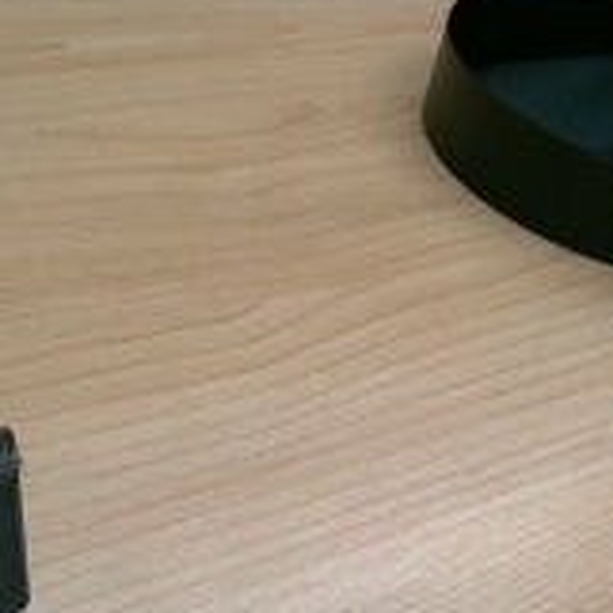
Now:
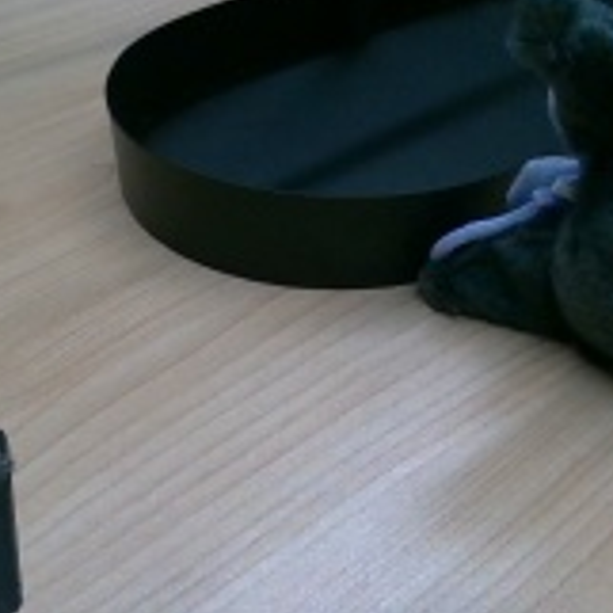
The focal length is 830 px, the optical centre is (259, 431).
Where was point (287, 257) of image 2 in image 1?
[590, 224]
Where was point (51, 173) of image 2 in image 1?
[357, 90]
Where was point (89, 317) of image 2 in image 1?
[392, 227]
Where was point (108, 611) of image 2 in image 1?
[410, 477]
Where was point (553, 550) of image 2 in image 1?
out of view
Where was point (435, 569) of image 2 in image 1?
out of view
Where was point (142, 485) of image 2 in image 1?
[441, 383]
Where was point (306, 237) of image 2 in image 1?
out of view
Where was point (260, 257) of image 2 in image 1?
[563, 217]
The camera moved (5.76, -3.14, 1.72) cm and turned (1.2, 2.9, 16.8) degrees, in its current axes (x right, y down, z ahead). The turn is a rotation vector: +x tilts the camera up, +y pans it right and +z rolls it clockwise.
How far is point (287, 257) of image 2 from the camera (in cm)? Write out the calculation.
Match in image 1: (590, 224)
Lens distortion: small
Without the rotation = (590, 224) rotated by (-1.2, -2.9, -16.8) degrees = (472, 167)
Disparity in x = 472 - 287 = 185 px
Pixels from centre = 472 - 259 = 213 px
Depth = (focal length * move right - pixels from centre * move ahead) / disparity = (830 * 5.76 - 213 * 1.72) / 185 = (4780.8 - 366.36) / 185 = 4414.44 / 185 = 23.9 cm
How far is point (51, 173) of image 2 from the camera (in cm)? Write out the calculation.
Match in image 1: (357, 90)
Lens distortion: small
Without the rotation = (357, 90) rotated by (-1.2, -2.9, -16.8) degrees = (216, 103)
Disparity in x = 216 - 51 = 165 px
Pixels from centre = 216 - 259 = -43 px
Depth = (focal length * move right - pixels from centre * move ahead) / disparity = (830 * 5.76 - (-43) * 1.72) / 165 = (4780.8 - (-73.96)) / 165 = 4854.76 / 165 = 29.4 cm
